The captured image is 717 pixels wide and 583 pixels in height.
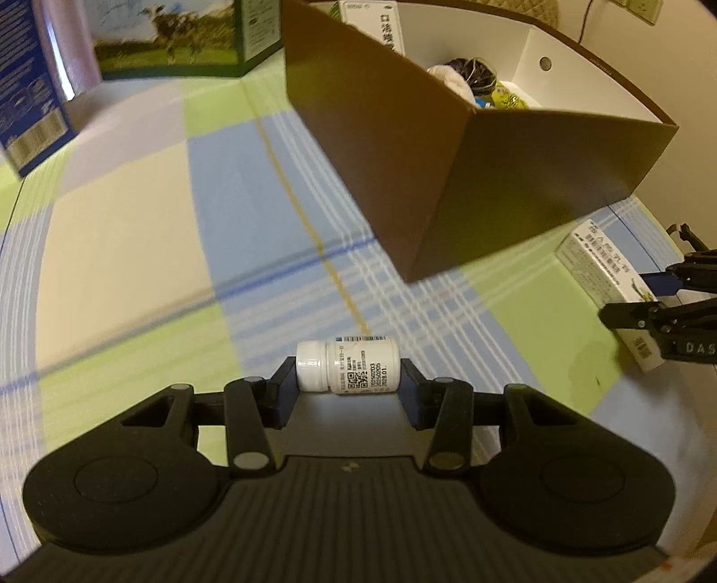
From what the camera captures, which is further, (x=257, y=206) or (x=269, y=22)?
(x=269, y=22)

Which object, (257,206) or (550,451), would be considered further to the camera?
(257,206)

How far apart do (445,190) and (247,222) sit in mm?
138

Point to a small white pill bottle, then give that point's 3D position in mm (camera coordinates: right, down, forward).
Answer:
(358, 367), at (4, 36, 141)

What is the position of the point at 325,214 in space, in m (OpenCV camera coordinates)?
(-0.017, -0.048, 0.225)

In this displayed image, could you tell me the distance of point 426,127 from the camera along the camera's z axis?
12.5 centimetres

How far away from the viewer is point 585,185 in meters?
0.19

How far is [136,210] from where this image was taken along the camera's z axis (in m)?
0.21

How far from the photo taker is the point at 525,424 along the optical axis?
7.0 cm

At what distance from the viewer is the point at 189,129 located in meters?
0.27

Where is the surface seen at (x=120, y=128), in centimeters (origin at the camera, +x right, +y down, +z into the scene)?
(-25.3, -17.2, 27.4)

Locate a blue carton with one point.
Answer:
[31,90]

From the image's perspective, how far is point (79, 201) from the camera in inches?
8.57

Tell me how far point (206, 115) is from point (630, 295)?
404 mm

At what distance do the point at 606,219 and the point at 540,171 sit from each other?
193 mm

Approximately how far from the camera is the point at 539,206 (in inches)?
7.29

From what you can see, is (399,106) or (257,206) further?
(257,206)

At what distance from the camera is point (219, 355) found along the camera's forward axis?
169 millimetres

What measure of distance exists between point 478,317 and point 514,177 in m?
0.09
